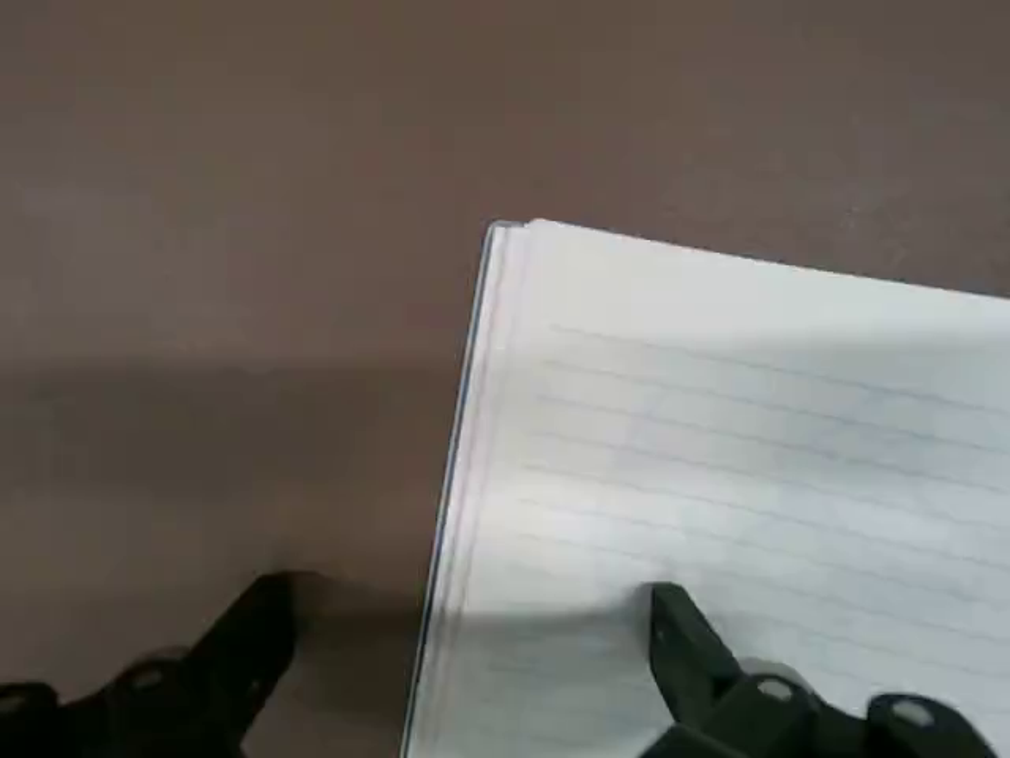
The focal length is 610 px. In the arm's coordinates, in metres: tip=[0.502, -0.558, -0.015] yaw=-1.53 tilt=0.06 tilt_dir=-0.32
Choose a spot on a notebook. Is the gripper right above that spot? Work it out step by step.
Notebook: pixel (774, 438)
Spot straight below the gripper: (475, 586)
Gap right in the image ≈ 0.068 m
Gap up in the image ≈ 0.041 m
Image right, in the arm's axes = (cos(yaw), sin(yaw)) = (cos(-1.53), sin(-1.53)) = (0.041, -0.999)
Image up, in the arm's axes = (-sin(yaw), cos(yaw)) = (0.999, 0.041)
Move = gap right × image right + gap up × image up = 0.068 × (0.041, -0.999) + 0.041 × (0.999, 0.041) = (0.044, -0.066) m
Target = tip + move = (0.502, -0.558) + (0.044, -0.066) = (0.546, -0.624) m
Length of the move = √(0.044² + (-0.066)²) = 0.079 m
Lined up (within 0.02 m)? 0.079 ≥ 0.02, so no
